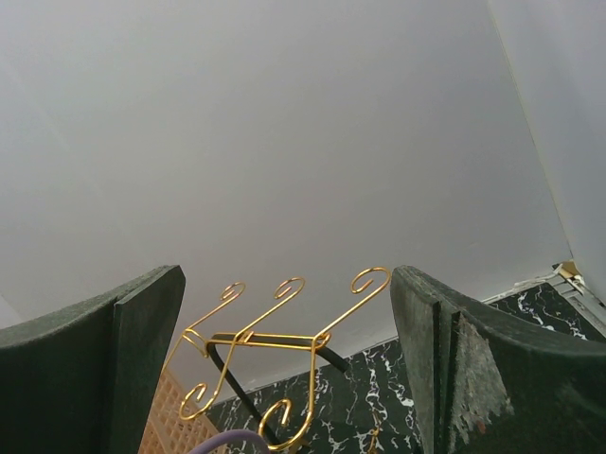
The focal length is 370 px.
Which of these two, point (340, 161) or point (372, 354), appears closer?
point (340, 161)

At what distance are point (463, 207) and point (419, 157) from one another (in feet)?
0.44

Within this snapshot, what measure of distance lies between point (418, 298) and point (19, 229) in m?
0.99

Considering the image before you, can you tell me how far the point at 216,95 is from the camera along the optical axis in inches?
27.21

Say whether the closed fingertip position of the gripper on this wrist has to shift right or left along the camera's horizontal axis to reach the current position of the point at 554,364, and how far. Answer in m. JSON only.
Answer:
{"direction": "right", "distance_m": 0.045}

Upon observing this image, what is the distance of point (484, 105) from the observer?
65.1 cm

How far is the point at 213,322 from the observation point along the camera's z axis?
0.88m

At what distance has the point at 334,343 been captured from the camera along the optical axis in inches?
33.30

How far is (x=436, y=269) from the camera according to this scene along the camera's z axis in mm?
773

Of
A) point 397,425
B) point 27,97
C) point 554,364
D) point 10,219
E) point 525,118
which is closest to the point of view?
point 554,364

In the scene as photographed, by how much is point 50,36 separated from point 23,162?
0.27 metres

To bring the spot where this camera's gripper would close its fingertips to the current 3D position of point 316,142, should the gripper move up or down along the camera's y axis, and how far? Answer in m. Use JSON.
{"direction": "up", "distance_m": 0.184}

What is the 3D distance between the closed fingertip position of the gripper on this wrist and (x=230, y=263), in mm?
687

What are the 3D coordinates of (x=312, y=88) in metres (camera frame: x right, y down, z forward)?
(0.017, -0.257, 0.670)

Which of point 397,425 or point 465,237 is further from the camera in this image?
point 465,237

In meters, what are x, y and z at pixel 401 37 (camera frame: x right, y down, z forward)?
(0.165, -0.327, 0.626)

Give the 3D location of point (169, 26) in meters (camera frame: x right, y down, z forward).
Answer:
(-0.237, -0.362, 0.655)

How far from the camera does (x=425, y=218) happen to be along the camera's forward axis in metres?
0.74

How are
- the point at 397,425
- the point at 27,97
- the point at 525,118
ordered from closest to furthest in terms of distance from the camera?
the point at 397,425 → the point at 525,118 → the point at 27,97

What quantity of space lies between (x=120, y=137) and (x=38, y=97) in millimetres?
175

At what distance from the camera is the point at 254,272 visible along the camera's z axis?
82.0 cm

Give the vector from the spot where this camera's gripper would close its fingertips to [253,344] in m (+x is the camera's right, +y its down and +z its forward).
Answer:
(-0.058, 0.133, 0.339)

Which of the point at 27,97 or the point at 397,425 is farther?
the point at 27,97

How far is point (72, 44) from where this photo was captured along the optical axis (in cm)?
68.2

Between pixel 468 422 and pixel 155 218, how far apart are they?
79.9cm

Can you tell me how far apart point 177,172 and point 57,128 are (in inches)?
10.16

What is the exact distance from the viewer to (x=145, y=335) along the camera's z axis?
11.5 cm
